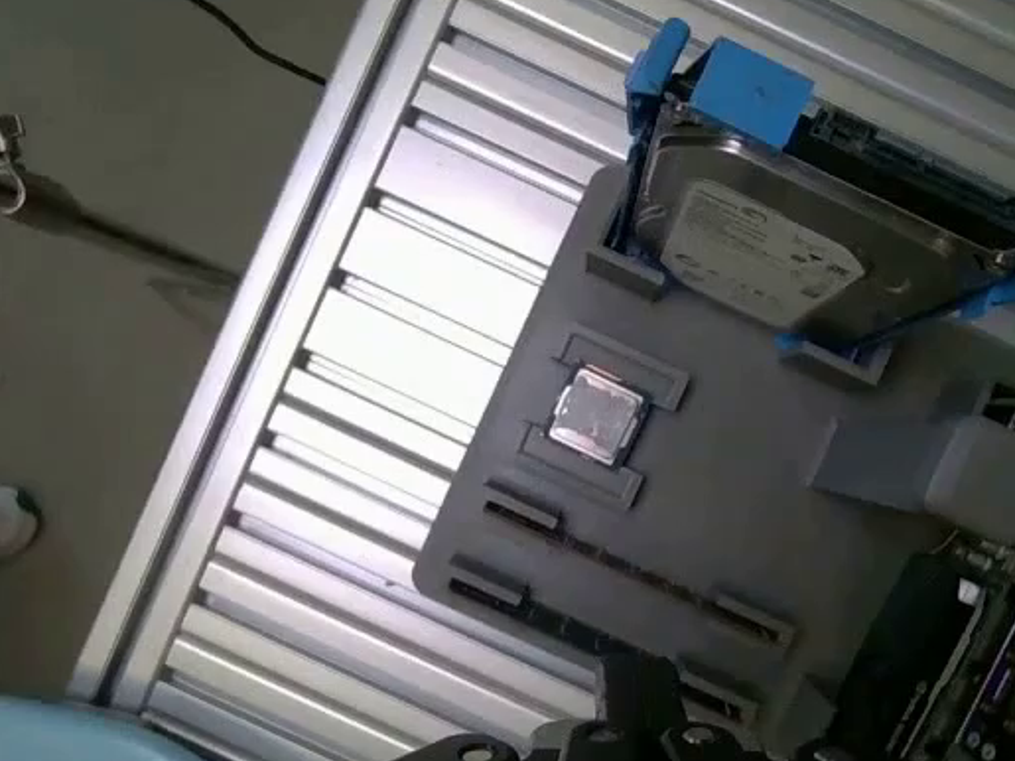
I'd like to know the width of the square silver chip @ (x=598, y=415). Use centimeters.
Approx. 3.5cm.
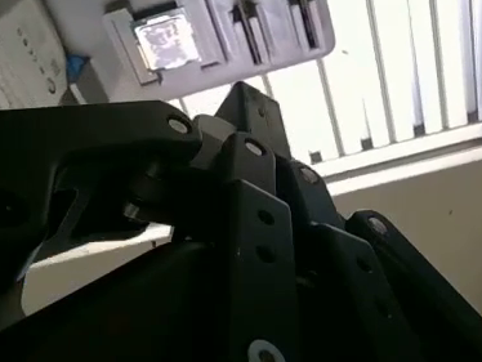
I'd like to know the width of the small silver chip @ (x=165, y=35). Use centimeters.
Approx. 3.7cm.
